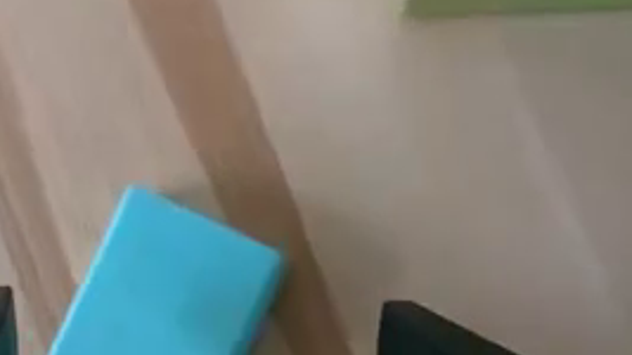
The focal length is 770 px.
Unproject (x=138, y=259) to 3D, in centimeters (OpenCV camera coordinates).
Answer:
(-3.0, 1.4, 12.6)

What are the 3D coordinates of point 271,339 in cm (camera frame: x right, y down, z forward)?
(-0.8, 2.9, 13.9)

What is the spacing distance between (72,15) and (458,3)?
7.2 centimetres

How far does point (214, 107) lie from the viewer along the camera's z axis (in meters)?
0.14

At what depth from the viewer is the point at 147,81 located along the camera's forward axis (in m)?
0.14

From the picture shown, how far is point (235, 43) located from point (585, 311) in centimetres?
7.7

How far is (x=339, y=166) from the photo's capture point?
0.14 m

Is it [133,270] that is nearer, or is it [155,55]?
[133,270]

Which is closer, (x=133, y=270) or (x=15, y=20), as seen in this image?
(x=133, y=270)

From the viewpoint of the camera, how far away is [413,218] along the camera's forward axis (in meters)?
0.14

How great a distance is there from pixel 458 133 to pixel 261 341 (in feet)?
0.17

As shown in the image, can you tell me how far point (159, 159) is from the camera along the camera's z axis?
0.470 feet

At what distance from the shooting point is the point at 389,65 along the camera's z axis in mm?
144

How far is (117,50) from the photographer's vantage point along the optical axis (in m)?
0.15

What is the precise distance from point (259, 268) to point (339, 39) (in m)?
0.05

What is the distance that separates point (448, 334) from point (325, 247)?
5.0cm

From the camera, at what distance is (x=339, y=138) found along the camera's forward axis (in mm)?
143

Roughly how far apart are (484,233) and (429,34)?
37 millimetres

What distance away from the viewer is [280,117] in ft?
0.47

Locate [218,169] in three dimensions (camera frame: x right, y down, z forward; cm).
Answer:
(-1.8, -0.2, 14.3)
